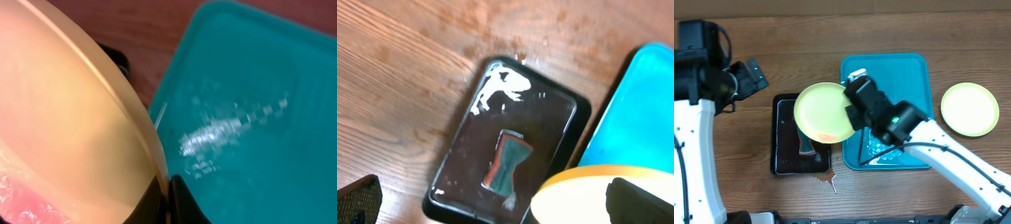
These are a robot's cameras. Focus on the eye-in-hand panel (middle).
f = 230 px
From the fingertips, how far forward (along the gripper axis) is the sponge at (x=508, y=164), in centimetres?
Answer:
24.1 centimetres.
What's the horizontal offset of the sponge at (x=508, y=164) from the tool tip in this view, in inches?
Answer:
Right 0.9 inches.
